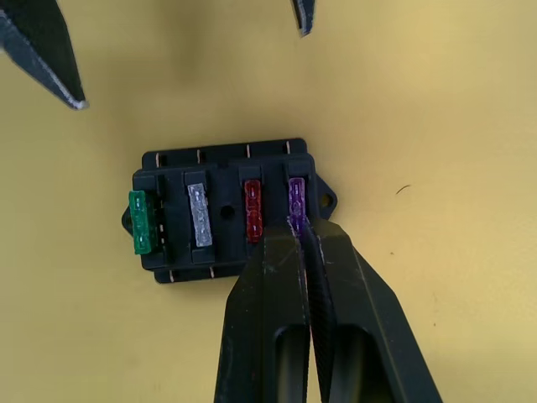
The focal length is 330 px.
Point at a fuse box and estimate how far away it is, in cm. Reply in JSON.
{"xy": [207, 201], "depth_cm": 11.5}
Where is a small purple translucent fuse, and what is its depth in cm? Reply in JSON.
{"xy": [297, 184], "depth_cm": 10.8}
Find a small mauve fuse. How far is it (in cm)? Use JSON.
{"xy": [252, 186], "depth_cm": 11.0}
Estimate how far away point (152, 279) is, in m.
0.134
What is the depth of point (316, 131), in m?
0.135
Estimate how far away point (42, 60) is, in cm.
9.2
